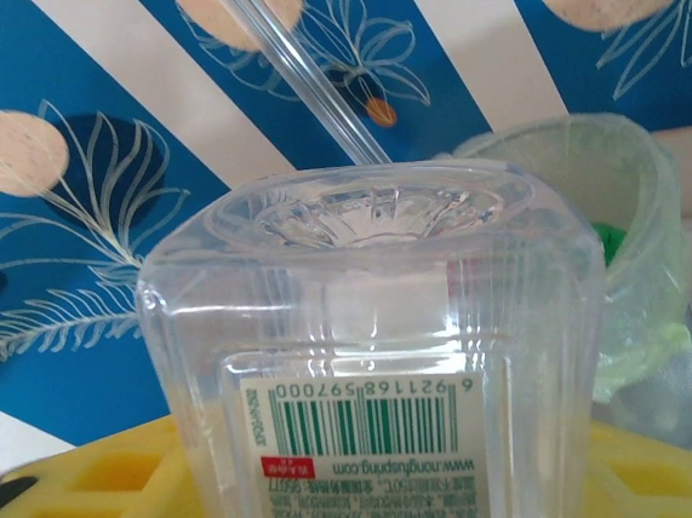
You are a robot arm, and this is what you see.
The forward distance from the fingertips along the approach axis to the thin bag liner @ [630, 320] is 0.15 metres.
For the fingers to line up with the thin bag liner @ [630, 320], the hand should shift 0.13 metres to the right.
